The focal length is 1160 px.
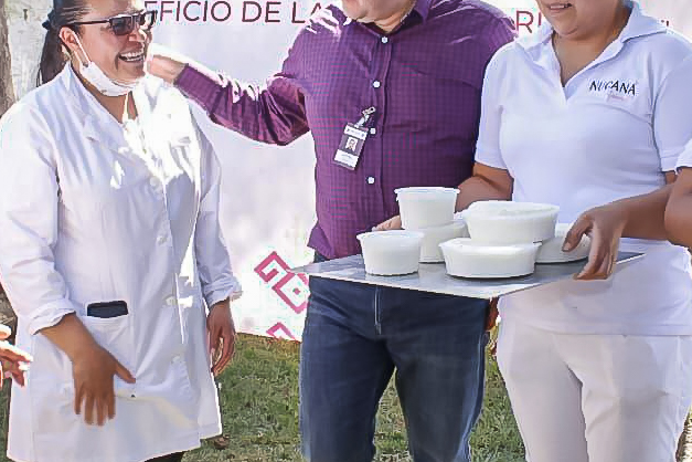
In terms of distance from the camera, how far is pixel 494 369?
21.9ft

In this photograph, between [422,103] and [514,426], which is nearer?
[422,103]

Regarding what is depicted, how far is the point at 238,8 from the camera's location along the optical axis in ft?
18.2

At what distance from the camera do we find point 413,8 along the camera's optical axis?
3.07m

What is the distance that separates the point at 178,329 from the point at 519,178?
918 mm

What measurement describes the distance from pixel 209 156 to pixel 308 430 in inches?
31.0

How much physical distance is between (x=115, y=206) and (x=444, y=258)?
84 cm

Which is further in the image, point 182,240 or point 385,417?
point 385,417

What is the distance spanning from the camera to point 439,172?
3032 millimetres

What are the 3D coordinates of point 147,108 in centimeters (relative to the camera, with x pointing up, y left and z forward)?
(31, 51, 297)

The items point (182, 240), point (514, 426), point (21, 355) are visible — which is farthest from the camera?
point (514, 426)

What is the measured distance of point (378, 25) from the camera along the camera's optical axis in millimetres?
3084

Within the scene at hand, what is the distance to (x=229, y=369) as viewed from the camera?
21.6 feet

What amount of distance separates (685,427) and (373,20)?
10.4ft

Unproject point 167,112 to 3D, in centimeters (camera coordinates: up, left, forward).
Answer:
(31, 47, 303)

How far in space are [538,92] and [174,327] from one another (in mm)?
1055

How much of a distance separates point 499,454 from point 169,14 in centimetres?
260

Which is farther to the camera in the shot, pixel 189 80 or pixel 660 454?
pixel 189 80

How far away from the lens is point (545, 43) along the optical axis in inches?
109

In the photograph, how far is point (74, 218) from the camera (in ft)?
9.10

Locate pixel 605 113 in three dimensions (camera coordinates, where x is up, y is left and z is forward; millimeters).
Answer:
(263, -579, 2586)

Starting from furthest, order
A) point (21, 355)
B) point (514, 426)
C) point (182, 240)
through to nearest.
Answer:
point (514, 426), point (182, 240), point (21, 355)

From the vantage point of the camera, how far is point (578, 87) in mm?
2633
